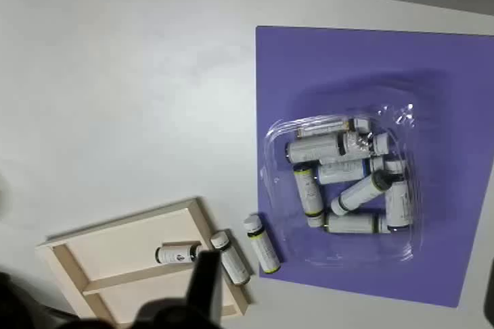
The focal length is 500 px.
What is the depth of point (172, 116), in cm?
60.4
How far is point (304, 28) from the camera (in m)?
0.513
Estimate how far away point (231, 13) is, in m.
0.525
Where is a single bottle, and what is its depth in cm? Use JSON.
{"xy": [262, 244], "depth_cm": 63.6}
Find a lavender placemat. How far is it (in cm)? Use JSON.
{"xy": [464, 106], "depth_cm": 50.9}
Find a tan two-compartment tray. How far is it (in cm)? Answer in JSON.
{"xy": [120, 240], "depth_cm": 72.5}
